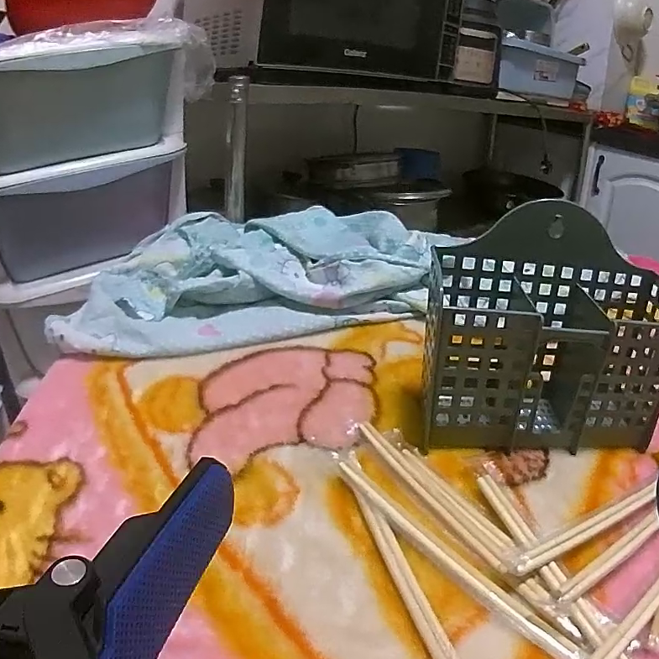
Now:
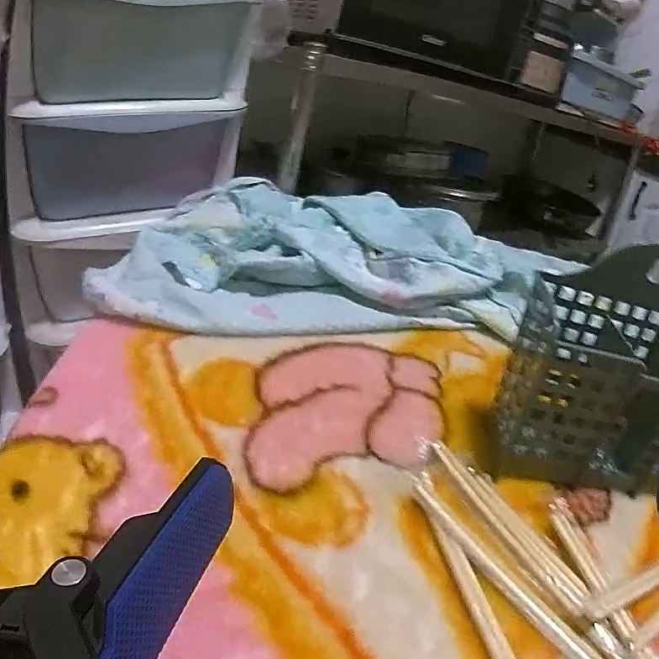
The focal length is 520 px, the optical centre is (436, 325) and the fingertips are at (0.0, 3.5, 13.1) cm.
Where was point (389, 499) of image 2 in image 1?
[317, 479]
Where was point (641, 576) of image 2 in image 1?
[577, 527]
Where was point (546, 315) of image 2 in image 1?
[447, 286]
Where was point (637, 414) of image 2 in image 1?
[564, 370]
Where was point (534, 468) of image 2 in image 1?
[460, 435]
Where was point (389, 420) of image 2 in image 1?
[322, 409]
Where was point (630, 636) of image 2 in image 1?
[561, 588]
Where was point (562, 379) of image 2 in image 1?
[464, 342]
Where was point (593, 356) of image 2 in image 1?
[491, 315]
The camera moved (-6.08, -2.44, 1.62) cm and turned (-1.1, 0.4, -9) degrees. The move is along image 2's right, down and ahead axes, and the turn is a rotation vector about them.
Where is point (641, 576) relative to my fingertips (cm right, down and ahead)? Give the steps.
Same point in image 1: (577, 527)
Lens distortion: too large to triangulate
Depth ≈ 26.1 cm
Right of the camera ≈ 12.0 cm
Down from the camera ≈ 14.6 cm
From the fingertips = (right, down, depth) - fingertips = (12.0, 14.6, 26.1) - (0.0, 3.5, 13.1) = (12.0, 11.1, 13.0) cm
Would closing now pinch that exact spot? no
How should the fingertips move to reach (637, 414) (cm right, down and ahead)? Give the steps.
Same point in image 1: (564, 370)
Lens distortion: too large to triangulate
Depth ≈ 31.1 cm
Right of the camera ≈ 12.8 cm
Down from the camera ≈ 5.6 cm
From the fingertips = (right, down, depth) - fingertips = (12.8, 5.6, 31.1) - (0.0, 3.5, 13.1) = (12.8, 2.1, 18.0) cm
Would closing now pinch that exact spot? no
